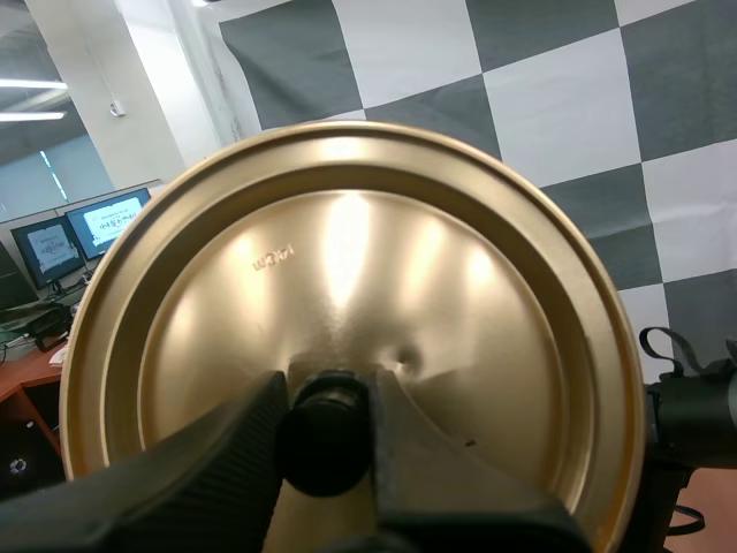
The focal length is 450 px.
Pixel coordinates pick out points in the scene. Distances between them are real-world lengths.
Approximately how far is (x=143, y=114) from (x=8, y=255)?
191.4 cm

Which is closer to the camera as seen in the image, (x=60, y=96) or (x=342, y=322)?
(x=342, y=322)

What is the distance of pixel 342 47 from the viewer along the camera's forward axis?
578mm

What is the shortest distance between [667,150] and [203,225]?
58.0 centimetres

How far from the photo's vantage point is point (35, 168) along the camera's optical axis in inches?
165.37

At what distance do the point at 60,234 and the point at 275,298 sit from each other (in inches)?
128.35

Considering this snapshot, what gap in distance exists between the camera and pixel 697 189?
0.537 m

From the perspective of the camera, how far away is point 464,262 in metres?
0.143

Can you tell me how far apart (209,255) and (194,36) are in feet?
1.963

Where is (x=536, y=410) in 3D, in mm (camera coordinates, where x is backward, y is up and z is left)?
(-140, -42, -50)

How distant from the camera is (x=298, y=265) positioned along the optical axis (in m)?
0.145

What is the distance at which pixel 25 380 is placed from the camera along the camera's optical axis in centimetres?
183.2

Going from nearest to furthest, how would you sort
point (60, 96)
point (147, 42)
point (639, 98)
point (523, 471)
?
point (523, 471), point (639, 98), point (147, 42), point (60, 96)

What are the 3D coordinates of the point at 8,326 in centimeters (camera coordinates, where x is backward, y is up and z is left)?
(-222.7, -25.7, 184.8)

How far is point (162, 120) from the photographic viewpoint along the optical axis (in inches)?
144.27

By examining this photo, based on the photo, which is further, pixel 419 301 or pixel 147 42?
pixel 147 42

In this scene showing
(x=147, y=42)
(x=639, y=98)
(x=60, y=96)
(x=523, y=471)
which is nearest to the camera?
(x=523, y=471)

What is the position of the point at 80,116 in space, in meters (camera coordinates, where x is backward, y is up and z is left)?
(-3.858, 1.382, 2.582)

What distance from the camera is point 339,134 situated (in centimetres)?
14.6

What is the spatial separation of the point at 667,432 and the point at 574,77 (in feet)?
1.392

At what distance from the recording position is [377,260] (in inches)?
5.65

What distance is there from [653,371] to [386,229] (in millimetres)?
598
